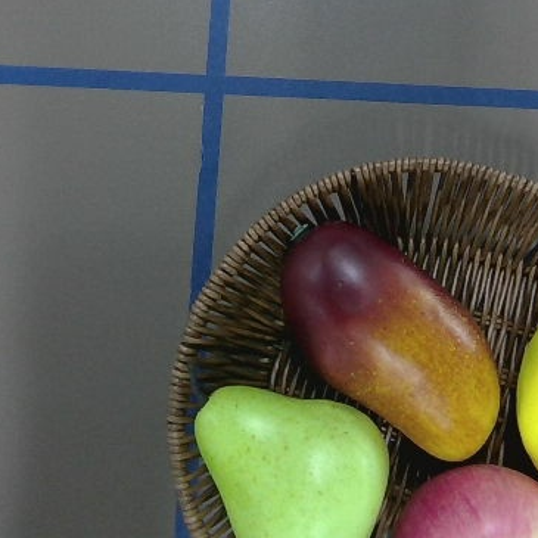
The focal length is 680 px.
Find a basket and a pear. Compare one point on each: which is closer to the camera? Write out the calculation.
Basket: at (504, 239), depth ≈ 33.5 cm
Pear: at (298, 467), depth ≈ 27.6 cm
Comparison: 27.6 < 33.5
Closer to the camera: pear
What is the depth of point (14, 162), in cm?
35.5
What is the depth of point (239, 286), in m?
0.32
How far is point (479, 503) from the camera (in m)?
0.27
